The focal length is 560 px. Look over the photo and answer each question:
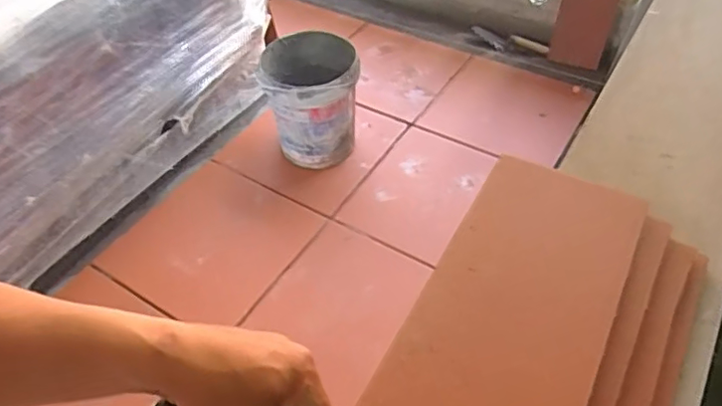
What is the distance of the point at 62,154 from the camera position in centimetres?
137.4

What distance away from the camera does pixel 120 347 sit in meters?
0.325

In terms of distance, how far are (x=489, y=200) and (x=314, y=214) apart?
1.252 metres

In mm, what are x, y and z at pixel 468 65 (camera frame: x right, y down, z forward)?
(422, -539, 2186)

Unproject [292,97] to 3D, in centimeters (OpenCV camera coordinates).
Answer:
(-19.5, -30.3, 159.9)

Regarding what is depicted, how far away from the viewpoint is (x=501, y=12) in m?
2.224

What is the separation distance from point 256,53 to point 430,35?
30.55 inches

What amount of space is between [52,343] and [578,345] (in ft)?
1.178

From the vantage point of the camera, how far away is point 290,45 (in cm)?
177.7

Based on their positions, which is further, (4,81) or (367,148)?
(367,148)

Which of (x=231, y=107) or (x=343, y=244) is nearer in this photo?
(x=343, y=244)

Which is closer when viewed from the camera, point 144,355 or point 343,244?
point 144,355

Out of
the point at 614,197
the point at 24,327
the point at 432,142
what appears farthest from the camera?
the point at 432,142

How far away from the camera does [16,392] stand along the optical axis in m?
0.328

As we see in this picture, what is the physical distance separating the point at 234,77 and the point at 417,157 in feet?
2.287

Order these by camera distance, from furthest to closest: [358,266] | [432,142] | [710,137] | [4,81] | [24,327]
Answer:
[432,142]
[358,266]
[4,81]
[710,137]
[24,327]

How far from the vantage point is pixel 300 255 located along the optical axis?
1.628 m

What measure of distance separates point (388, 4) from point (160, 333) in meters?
2.298

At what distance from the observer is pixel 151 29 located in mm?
1489

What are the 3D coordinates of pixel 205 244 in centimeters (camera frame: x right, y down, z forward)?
(-45.1, 12.0, 162.1)

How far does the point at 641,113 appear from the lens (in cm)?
67.8

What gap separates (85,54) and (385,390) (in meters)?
1.253

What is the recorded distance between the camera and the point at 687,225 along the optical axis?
55.6cm
